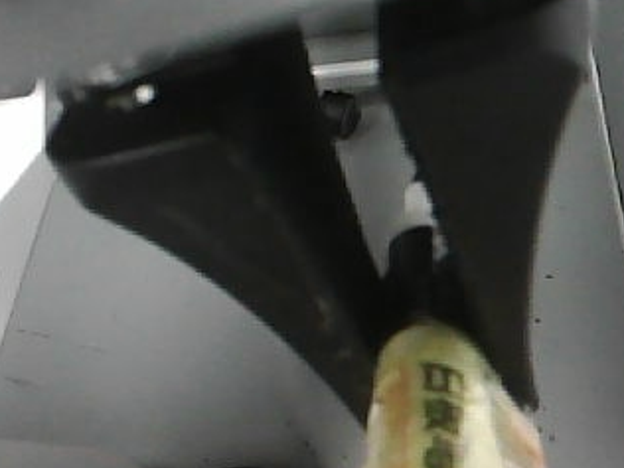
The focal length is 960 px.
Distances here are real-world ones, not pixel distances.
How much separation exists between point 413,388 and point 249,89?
0.04 m

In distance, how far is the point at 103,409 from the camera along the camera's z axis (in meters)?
1.21

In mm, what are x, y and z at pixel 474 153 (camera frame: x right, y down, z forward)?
(18, -9, 106)

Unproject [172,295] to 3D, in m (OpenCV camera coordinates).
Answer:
(-0.176, 0.079, 1.270)

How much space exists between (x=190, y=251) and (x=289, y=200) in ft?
0.04

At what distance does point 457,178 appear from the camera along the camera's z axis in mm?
109

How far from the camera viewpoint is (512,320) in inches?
5.03

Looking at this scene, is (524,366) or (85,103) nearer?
(85,103)

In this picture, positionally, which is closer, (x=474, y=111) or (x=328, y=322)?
(x=474, y=111)

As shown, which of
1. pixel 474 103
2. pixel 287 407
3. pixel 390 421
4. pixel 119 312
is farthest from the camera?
pixel 119 312

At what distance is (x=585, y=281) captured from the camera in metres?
1.18

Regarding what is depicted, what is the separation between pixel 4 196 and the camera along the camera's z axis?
39.6 cm

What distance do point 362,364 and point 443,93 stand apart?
4.9cm

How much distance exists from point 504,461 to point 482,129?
42 millimetres

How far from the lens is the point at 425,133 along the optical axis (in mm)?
104

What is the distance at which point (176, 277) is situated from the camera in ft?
4.19

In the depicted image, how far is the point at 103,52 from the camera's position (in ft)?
0.20

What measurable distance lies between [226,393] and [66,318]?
9.26 inches

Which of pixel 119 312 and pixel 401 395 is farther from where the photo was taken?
pixel 119 312

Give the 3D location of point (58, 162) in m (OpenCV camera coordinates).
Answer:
(-0.026, -0.007, 0.105)

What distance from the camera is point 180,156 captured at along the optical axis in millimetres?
104

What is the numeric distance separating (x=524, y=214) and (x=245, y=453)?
42.36 inches

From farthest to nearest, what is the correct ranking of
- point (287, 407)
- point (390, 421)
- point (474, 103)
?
point (287, 407)
point (390, 421)
point (474, 103)
